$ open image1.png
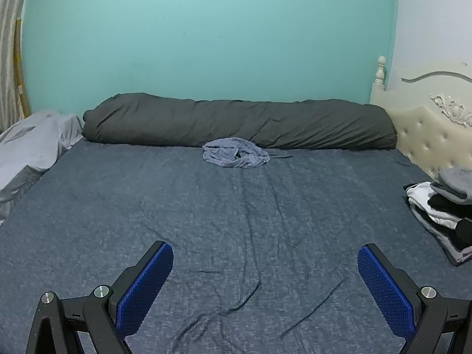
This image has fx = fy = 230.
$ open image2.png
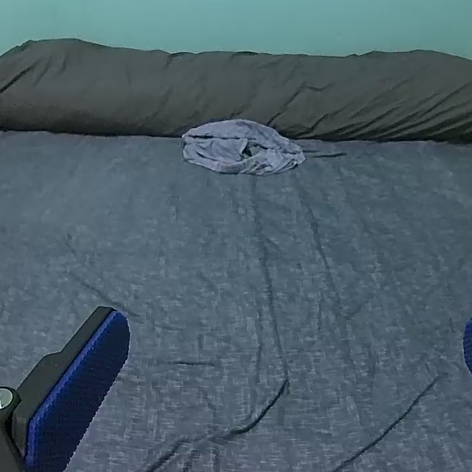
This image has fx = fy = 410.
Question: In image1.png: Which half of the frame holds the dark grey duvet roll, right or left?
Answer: Left.

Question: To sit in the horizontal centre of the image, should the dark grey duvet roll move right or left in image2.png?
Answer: Right.

